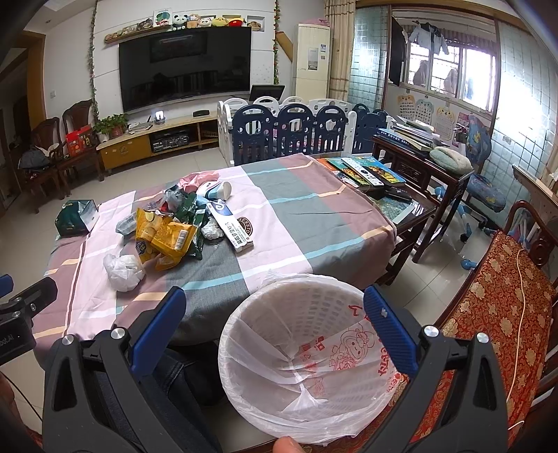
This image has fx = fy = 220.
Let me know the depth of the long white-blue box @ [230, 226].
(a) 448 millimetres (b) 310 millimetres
a
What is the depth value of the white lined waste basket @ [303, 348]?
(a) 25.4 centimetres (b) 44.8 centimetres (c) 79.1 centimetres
b
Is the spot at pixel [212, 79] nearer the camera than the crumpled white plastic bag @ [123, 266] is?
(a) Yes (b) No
b
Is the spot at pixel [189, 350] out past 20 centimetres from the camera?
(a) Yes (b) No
a
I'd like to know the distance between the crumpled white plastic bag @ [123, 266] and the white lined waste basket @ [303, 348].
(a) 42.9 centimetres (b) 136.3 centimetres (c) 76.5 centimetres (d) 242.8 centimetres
a
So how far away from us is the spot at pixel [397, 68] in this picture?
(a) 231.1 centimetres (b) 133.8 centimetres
a
